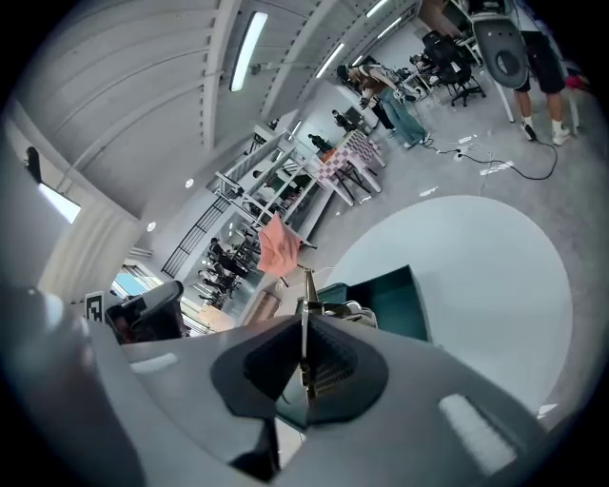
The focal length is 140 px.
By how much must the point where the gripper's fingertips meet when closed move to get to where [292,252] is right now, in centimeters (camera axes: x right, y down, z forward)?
(-15.0, 6.5, 179.5)

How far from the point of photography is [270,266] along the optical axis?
6.757 feet

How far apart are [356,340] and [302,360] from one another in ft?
0.123

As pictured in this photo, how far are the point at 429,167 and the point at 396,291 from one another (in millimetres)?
1740

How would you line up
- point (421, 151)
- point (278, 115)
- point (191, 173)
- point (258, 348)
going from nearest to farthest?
point (258, 348), point (421, 151), point (191, 173), point (278, 115)

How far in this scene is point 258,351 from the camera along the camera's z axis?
6.6 cm

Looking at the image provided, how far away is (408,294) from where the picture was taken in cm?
21.8

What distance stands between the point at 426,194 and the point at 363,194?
1070 mm

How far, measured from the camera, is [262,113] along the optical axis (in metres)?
2.910

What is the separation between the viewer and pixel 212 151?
7.694 feet

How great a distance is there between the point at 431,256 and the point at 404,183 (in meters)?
1.644

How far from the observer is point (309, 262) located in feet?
7.157

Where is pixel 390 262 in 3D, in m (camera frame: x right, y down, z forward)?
(0.201, 0.043, 0.303)

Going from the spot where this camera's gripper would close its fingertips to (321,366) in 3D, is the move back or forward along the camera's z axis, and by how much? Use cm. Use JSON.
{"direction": "back", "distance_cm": 3.2}

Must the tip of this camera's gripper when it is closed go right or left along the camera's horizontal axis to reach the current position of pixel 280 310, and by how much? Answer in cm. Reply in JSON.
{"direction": "left", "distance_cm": 34.3}

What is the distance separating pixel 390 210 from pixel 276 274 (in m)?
1.682

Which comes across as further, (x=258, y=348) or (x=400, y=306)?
(x=400, y=306)

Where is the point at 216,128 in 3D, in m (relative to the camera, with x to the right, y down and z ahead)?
(-1.708, -2.238, 2.076)

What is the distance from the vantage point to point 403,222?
0.328 meters

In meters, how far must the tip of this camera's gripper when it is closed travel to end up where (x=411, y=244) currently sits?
0.307

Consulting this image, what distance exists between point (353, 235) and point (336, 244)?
0.929ft

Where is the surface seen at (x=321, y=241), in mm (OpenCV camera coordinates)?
(273, -43, 2307)

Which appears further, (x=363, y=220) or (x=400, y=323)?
(x=363, y=220)

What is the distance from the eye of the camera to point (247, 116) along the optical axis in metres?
2.579

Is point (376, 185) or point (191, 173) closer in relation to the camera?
point (376, 185)

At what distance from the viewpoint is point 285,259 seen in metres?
1.843

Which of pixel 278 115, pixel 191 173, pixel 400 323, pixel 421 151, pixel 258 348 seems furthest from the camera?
pixel 278 115
